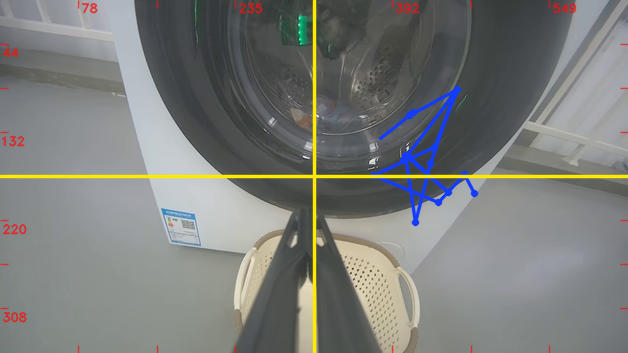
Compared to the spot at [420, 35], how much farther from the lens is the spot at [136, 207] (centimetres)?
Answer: 31.7
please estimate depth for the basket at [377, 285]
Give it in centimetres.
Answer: 48.5
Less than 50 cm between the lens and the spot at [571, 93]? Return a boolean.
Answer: False
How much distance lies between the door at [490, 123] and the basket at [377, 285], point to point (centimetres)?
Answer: 36.1
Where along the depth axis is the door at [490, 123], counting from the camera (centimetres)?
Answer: 29.8
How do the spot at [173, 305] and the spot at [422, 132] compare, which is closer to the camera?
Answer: spot at [422, 132]
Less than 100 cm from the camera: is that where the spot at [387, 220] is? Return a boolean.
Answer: True
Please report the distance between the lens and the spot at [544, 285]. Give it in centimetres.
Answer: 64.1
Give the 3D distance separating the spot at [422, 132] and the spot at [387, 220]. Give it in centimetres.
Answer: 19.5
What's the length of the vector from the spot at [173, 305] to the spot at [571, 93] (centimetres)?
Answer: 181.6
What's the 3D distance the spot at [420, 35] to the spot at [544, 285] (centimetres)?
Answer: 80.1
